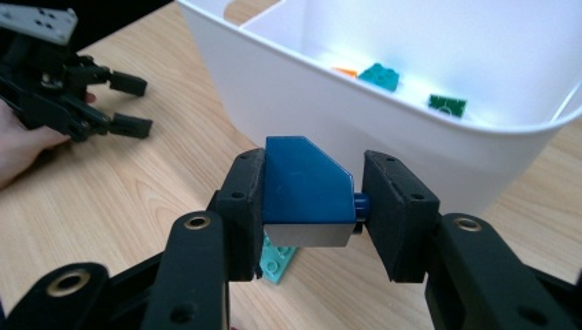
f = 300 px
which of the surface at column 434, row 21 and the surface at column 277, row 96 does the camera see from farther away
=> The surface at column 434, row 21.
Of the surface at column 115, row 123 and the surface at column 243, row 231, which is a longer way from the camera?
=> The surface at column 115, row 123.
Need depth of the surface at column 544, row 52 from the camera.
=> 21.7 cm.
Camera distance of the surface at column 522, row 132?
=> 10.0 cm.
